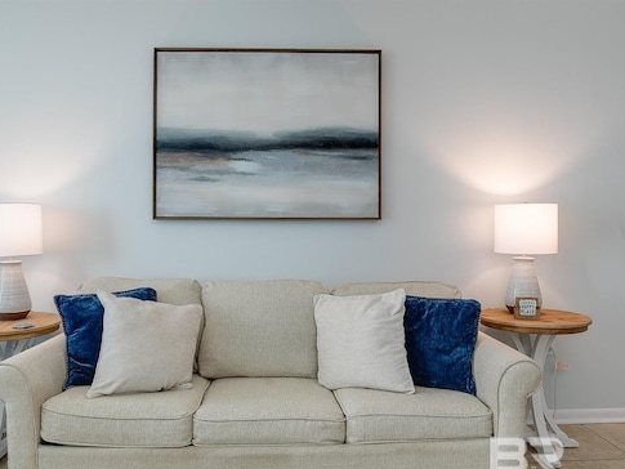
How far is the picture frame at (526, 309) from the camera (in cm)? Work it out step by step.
Opposite edges: (513, 308), (540, 308)
Physical size ≈ 14.0 cm
Size in the image = 540 - 513 = 27 px
Focal length ≈ 530 px
Distance from the camera = focal length * physical size / size in the image = 530 * 14.0 / 27 = 274.8 cm
